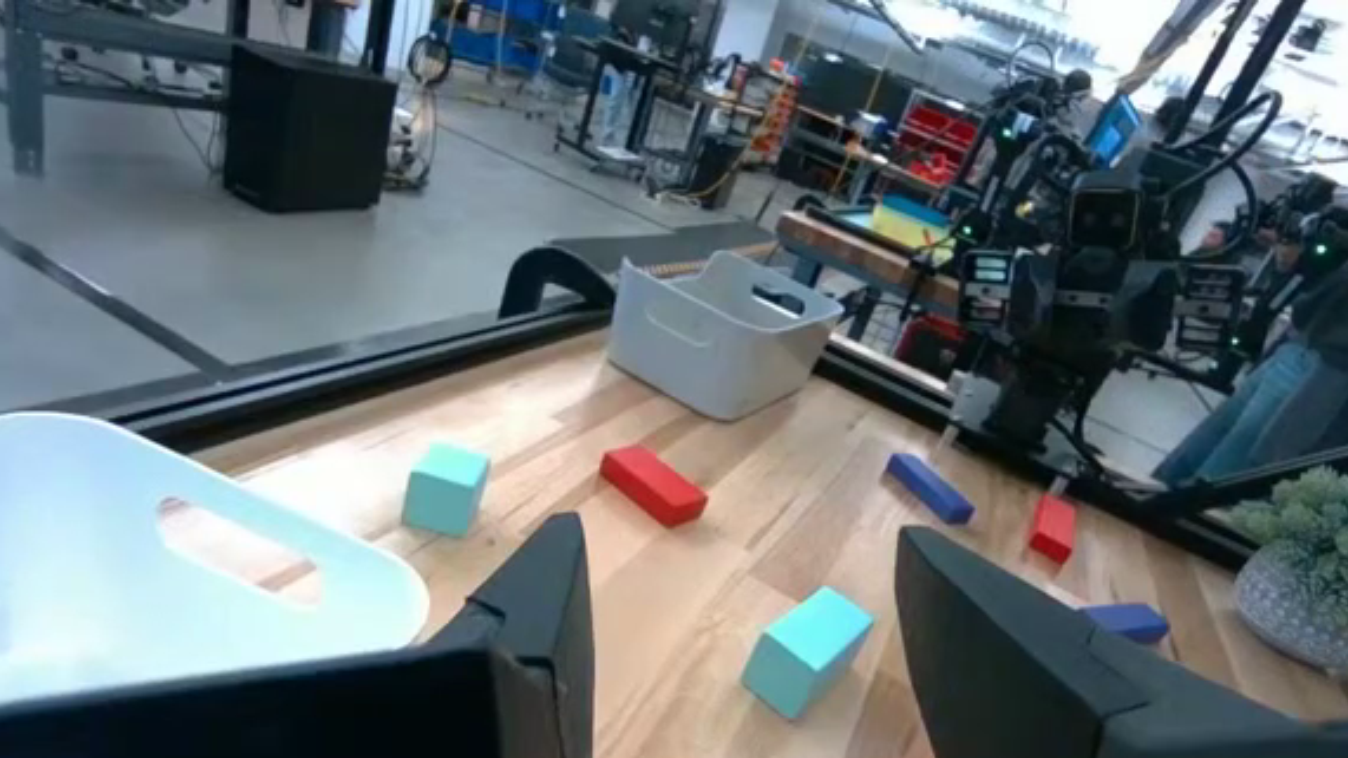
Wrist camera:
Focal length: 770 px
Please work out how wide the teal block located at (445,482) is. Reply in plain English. The teal block located at (445,482): about 3.2 cm.
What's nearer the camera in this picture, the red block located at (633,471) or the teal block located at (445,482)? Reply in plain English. That's the teal block.
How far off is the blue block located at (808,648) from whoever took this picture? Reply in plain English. About 32.5 cm.
